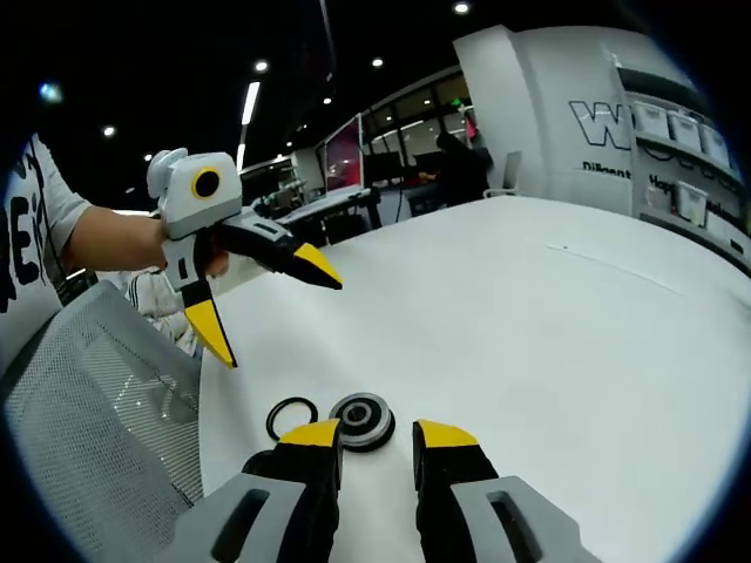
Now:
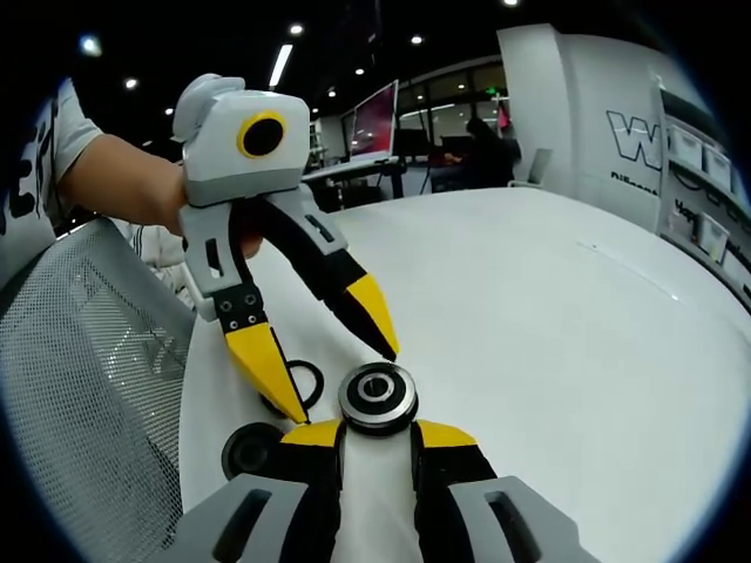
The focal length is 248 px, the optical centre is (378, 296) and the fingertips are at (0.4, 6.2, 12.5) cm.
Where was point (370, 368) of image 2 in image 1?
[352, 399]
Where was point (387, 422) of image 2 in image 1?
[367, 440]
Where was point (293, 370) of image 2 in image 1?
[291, 405]
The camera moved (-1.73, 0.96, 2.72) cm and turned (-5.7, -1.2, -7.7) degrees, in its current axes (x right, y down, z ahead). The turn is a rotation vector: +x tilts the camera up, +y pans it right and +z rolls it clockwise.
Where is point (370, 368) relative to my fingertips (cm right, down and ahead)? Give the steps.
Match in image 1: (352, 399)
Lens distortion: too large to triangulate
Depth by eye: about 13.8 cm
Right of the camera = (x - centre x) * depth / focal length = (370 - 378) * 13.8 / 248 = -0.4 cm
Down from the camera = (y - centre y) * depth / focal length = (368 - 296) * 13.8 / 248 = 4.0 cm
Offset = (right, down, depth) - fingertips = (-0.4, 4.0, 13.8) - (0.4, 6.2, 12.5) = (-0.8, -2.2, 1.3) cm
Would the fingertips close on that exact spot? no
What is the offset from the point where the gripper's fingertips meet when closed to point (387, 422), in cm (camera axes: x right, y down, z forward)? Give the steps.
Match in image 1: (367, 440)
Lens distortion: too large to triangulate
Depth by eye: about 11.2 cm
Right of the camera: about 0.5 cm
Down from the camera: about 6.2 cm
Offset = (right, down, depth) - fingertips = (0.5, 6.2, 11.2) - (0.4, 6.2, 12.5) = (0.1, 0.0, -1.3) cm
Would the fingertips close on that exact spot? yes
